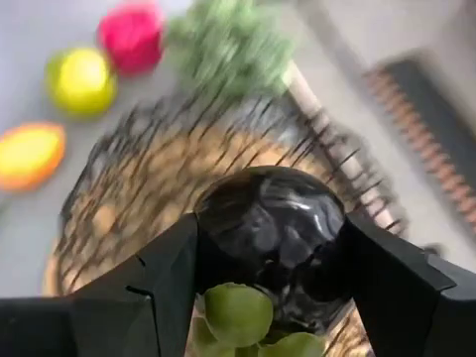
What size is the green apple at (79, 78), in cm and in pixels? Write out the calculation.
Real span: about 7.1 cm
Opposite edges: (69, 51), (93, 115)
Apparent span = sqrt((93 - 69)^2 + (115 - 51)^2) = 68 px
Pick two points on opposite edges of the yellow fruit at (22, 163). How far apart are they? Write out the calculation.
Real span: about 6.6 cm
Opposite edges: (22, 125), (22, 190)
Apparent span = 190 - 125 = 65 px
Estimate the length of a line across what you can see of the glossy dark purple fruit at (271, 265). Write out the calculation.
Real span: about 5.0 cm
Opposite edges: (269, 166), (274, 333)
Apparent span = sqrt((274 - 269)^2 + (333 - 166)^2) = 167 px
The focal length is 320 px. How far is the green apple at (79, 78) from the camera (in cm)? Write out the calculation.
Depth = focal length * real span / apparent span = 320 * 7.1 / 68 = 33.4 cm
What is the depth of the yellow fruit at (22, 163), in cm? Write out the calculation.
Depth = focal length * real span / apparent span = 320 * 6.6 / 65 = 32.5 cm
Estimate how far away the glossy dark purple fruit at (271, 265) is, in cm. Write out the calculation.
Depth = focal length * real span / apparent span = 320 * 5.0 / 167 = 9.6 cm
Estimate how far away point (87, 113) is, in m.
0.372
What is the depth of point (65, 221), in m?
0.241
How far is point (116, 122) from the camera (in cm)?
39.7
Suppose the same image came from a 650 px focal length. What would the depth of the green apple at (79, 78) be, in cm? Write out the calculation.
Depth = focal length * real span / apparent span = 650 * 7.1 / 68 = 67.9 cm
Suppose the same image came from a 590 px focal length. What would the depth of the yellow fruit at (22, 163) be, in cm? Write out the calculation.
Depth = focal length * real span / apparent span = 590 * 6.6 / 65 = 59.9 cm
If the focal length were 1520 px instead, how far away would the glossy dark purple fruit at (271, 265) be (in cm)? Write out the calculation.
Depth = focal length * real span / apparent span = 1520 * 5.0 / 167 = 45.5 cm
